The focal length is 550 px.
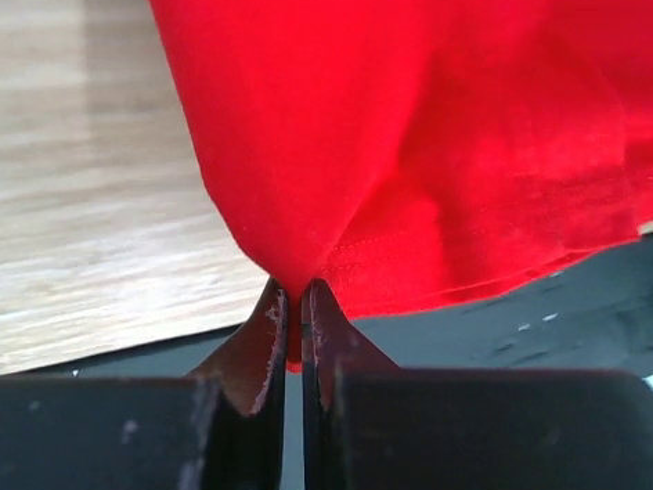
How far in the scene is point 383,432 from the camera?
1.35 inches

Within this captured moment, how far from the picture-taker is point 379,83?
0.600 feet

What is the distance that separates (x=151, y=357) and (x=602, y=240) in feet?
0.556

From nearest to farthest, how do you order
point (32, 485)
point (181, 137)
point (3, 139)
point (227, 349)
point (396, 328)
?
point (32, 485) → point (227, 349) → point (3, 139) → point (181, 137) → point (396, 328)

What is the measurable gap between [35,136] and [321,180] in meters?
0.089

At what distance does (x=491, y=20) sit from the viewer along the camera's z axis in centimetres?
19.5

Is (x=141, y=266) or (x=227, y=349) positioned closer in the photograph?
(x=227, y=349)

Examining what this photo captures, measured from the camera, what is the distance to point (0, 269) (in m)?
0.175

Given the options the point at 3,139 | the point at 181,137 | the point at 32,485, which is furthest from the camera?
the point at 181,137

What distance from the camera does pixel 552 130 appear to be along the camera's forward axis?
18.2cm

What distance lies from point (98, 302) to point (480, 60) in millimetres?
163

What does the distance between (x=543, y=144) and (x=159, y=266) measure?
14.0 centimetres

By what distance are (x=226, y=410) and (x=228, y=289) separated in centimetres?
17.6

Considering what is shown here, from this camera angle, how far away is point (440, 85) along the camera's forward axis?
7.53 inches

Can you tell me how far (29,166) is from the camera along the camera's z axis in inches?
6.52

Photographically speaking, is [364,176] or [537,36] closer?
[364,176]

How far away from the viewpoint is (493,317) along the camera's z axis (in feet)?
0.911

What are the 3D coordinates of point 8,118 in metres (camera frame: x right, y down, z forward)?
(-0.095, -0.038, 0.158)

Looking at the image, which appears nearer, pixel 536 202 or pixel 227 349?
pixel 227 349

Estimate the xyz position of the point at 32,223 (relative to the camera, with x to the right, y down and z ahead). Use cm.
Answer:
(-9.6, -0.7, 17.3)

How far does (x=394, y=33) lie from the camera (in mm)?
185

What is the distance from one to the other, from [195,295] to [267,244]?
0.066 metres

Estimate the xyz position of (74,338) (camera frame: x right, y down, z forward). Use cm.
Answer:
(-9.2, 3.4, 19.6)
